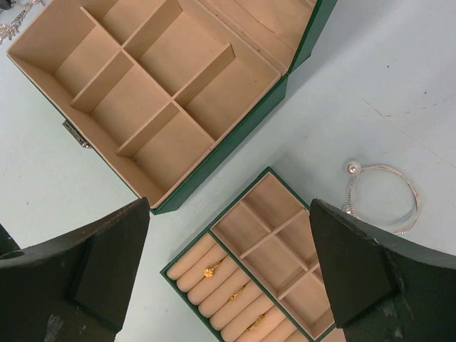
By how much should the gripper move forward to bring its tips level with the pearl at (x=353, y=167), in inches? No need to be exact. It's 4 inches.
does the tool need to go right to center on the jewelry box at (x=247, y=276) yes
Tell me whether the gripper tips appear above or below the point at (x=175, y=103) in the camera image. In the camera image, the gripper tips are below the point at (x=175, y=103).
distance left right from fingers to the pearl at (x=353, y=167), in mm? It comes to 125 millimeters to the right.
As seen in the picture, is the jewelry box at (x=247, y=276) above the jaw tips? No.
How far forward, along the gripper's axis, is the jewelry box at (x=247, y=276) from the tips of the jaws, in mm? 14 millimeters in the pointing direction.
